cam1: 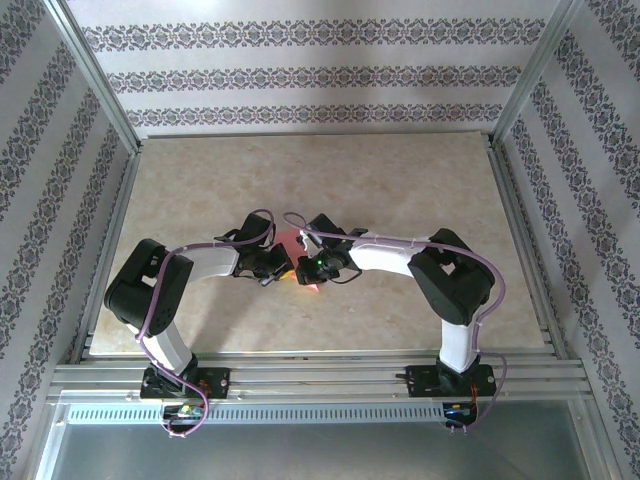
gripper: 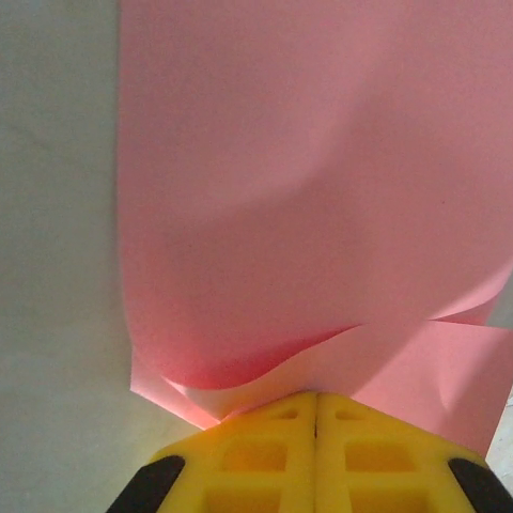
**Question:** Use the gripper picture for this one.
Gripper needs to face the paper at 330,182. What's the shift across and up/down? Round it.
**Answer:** right: 0 cm, up: 5 cm

